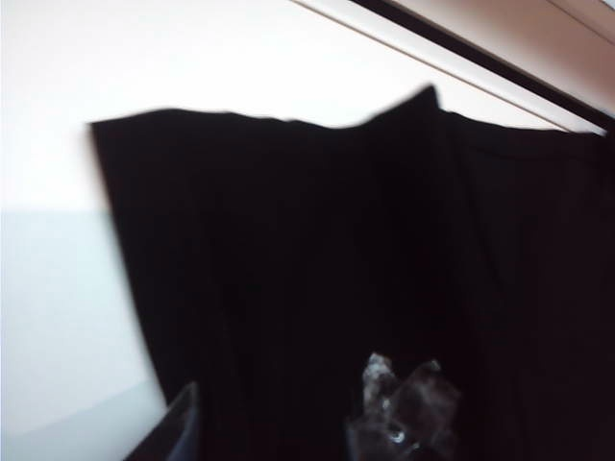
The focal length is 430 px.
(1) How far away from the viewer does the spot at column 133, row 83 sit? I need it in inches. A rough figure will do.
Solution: 5 inches
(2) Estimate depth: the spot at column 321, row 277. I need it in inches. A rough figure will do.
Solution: 5 inches
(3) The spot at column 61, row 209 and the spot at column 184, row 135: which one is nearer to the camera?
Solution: the spot at column 61, row 209
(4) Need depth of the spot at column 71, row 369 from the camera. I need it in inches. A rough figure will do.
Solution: 4 inches
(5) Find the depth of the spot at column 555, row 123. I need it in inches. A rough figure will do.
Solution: 10 inches
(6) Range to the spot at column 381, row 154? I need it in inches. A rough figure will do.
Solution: 7 inches
